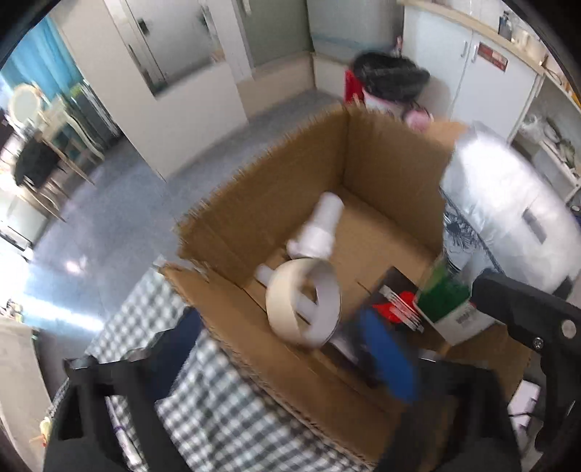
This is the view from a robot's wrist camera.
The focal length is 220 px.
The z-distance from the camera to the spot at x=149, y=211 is 988mm.
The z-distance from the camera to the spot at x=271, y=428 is 160mm.
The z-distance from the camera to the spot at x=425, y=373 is 57mm.
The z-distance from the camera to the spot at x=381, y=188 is 254mm.
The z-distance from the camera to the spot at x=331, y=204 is 269mm.
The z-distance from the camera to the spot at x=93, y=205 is 1141mm.
